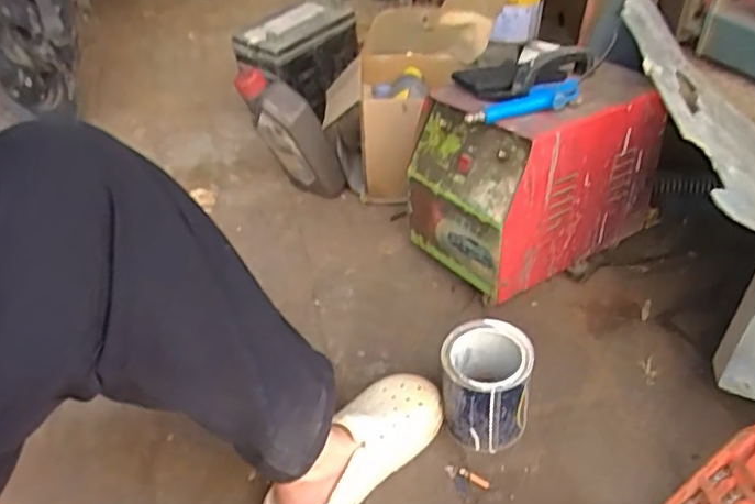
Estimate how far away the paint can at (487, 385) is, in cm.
80.1
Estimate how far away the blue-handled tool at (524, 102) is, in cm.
85.7
